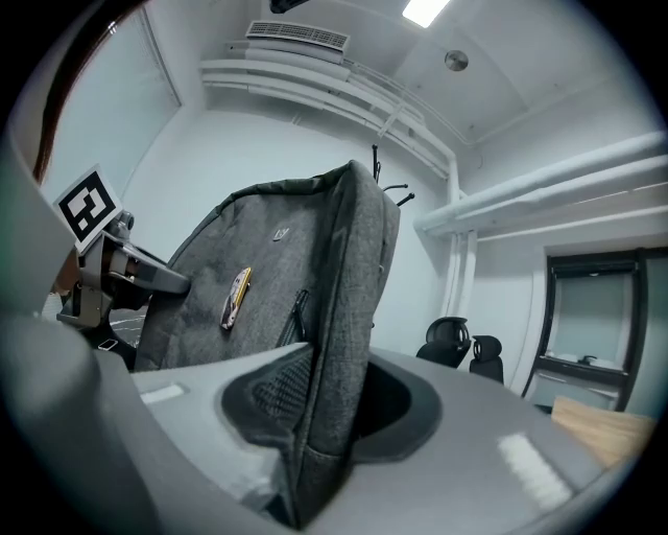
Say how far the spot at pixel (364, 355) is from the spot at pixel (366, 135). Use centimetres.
Best guess: 216cm.
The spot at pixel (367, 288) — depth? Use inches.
Roughly 4in from the viewpoint.
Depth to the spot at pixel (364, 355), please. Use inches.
Estimated at 3in.
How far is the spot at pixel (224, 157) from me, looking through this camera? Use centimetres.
Its depth is about 108cm.
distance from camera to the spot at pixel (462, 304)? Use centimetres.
Roughly 118cm from the viewpoint.
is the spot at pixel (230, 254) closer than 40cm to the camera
Yes
